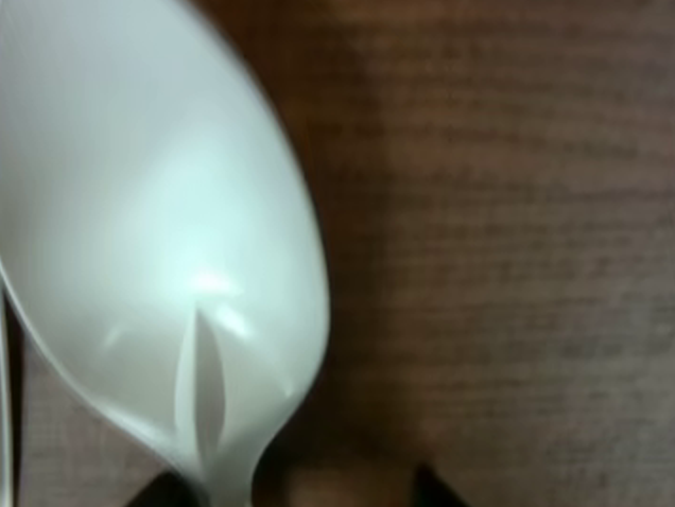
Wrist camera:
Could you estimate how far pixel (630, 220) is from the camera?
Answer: Roughly 3.1 in.
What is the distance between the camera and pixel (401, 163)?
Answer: Roughly 3.0 in.
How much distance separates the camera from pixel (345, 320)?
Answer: Roughly 3.3 in.
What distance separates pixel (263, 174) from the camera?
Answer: Roughly 2.9 in.
